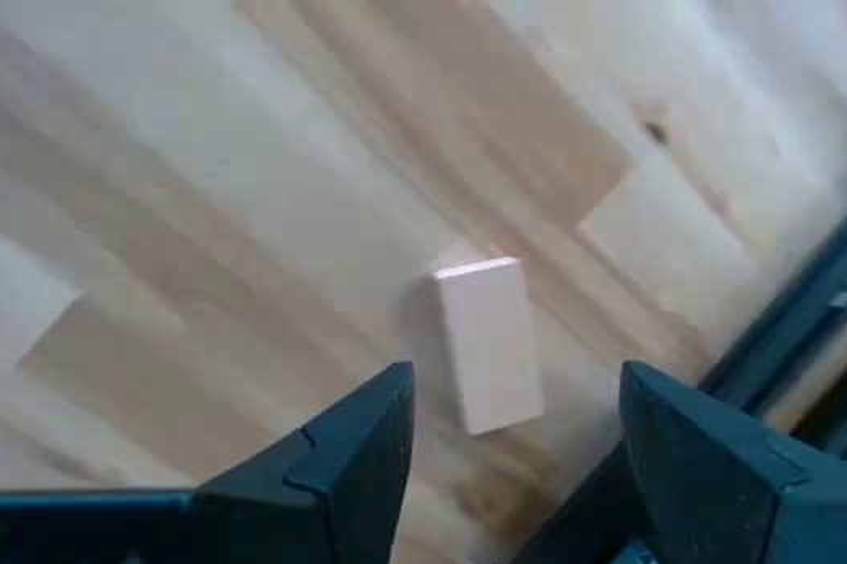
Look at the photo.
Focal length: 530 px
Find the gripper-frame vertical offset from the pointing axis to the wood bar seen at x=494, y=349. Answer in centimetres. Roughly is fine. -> Down by 3 cm.
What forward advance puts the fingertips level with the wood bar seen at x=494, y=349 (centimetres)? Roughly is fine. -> 8 cm.
